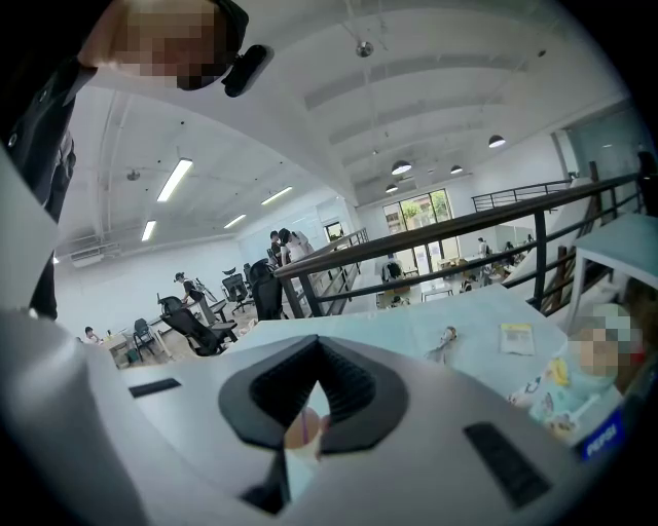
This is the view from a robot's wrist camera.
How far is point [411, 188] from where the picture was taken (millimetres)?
5677 mm, roughly.

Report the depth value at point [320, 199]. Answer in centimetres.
The depth is 510.9 cm.

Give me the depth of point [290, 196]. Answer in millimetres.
Estimated at 5291 mm.

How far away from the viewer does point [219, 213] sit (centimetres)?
Somewhere near 526.8 cm.

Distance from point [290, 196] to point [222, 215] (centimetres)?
Just about 294.3 cm.

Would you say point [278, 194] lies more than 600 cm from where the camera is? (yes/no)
No

